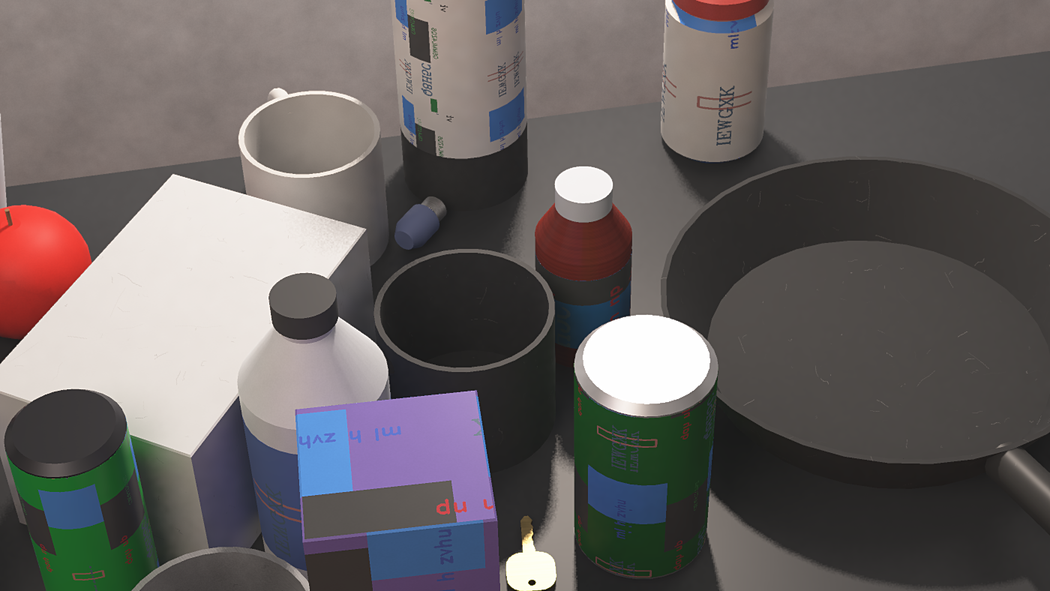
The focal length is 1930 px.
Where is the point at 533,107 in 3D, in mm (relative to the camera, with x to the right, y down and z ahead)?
(7, -160, 1644)

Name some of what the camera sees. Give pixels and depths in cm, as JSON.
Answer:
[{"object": "key", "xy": [530, 565], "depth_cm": 94.6}, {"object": "mug", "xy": [318, 148], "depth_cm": 113.6}]

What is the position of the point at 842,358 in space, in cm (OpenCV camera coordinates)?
(17.3, 3.4, 104.7)

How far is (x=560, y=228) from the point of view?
100.1cm

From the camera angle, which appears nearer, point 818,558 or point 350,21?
point 818,558

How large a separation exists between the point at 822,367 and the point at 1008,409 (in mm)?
100

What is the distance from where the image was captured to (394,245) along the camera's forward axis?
112.9cm

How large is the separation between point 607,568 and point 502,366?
111 millimetres

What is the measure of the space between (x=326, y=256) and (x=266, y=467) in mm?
130

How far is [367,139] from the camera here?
1.11 meters

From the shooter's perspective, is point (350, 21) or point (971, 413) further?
point (350, 21)

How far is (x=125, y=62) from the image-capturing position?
1.54 meters

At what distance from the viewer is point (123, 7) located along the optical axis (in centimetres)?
150.2

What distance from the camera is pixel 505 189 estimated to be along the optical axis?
1152mm

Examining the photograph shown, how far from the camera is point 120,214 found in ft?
3.79

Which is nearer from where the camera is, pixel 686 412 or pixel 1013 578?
pixel 686 412

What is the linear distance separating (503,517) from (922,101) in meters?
0.43

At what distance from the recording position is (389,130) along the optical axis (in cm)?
163.1
